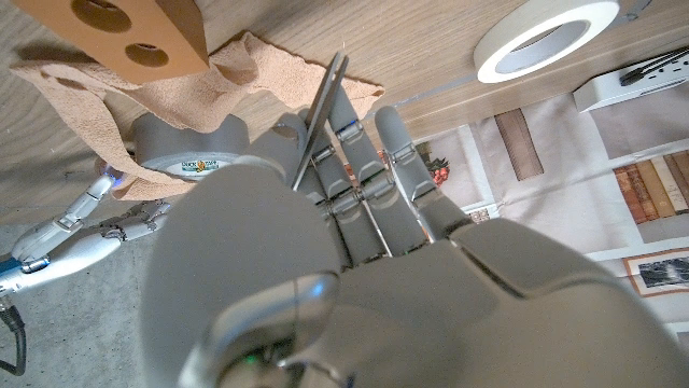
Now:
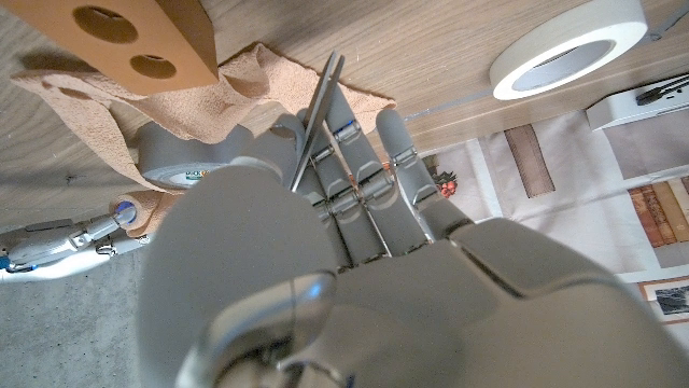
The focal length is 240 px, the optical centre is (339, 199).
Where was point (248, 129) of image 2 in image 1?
[240, 119]
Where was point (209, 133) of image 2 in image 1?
[202, 122]
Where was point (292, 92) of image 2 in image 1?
[282, 80]
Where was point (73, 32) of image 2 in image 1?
[71, 22]
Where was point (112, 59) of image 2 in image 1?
[107, 48]
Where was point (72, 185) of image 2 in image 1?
[71, 181]
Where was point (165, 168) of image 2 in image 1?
[161, 158]
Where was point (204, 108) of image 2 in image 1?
[196, 97]
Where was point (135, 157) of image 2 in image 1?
[132, 150]
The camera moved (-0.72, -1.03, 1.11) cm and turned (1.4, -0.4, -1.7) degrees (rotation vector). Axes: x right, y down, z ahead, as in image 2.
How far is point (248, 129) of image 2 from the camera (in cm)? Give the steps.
In image 1: (240, 119)
Lens distortion: small, but non-square pixels can throw off triangulation
Depth by eye ≈ 31.7 cm
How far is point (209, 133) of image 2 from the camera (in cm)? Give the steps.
In image 1: (202, 122)
Lens distortion: small, but non-square pixels can throw off triangulation
Depth by eye ≈ 22.7 cm
